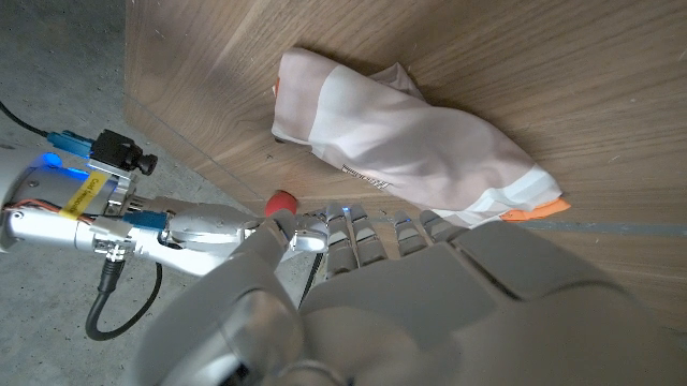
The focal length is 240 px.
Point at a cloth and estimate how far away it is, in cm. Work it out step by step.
Position in the image: (427, 151)
Endpoints: (279, 73), (548, 202)
Size in pixels = √((548 − 279)² + (202 − 73)²) = 298 px
True size ≈ 29.8 cm
Distance from the camera = focal length × true size / size in pixels = 240 × 29.8 / 298 = 24.0 cm
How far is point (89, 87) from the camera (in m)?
0.728
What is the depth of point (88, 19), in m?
0.735
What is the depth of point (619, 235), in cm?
26.1
